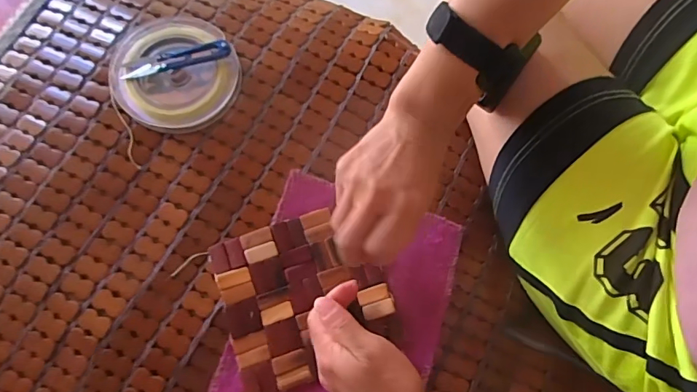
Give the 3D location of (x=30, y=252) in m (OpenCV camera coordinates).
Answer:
(-0.274, 0.050, 0.424)

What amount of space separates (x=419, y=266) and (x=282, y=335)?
136 millimetres

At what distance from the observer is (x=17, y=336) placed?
409 mm

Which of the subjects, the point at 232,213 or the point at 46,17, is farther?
the point at 46,17

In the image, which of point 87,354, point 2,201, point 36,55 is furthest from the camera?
point 36,55

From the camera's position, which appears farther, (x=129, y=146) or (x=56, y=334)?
(x=129, y=146)

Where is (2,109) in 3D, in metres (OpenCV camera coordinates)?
(-0.326, -0.081, 0.475)

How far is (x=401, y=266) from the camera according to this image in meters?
0.42

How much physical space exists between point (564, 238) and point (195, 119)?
35.0 cm

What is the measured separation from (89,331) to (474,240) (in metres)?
0.35

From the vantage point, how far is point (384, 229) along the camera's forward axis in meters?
0.34

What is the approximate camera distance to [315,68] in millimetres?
480

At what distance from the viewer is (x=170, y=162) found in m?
0.45

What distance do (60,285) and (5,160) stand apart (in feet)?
0.44

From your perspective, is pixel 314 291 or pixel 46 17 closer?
pixel 314 291

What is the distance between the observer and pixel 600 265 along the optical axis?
13.53 inches

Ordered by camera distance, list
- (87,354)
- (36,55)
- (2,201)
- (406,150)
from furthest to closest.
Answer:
(36,55) > (2,201) > (87,354) > (406,150)

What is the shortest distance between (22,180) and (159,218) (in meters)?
0.12

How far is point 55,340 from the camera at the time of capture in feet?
1.33

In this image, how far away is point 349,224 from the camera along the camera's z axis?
0.34m

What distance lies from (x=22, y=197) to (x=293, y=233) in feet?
0.80

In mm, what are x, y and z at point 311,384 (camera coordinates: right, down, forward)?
(-30, 159, 385)

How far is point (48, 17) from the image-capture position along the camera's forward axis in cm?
51.3
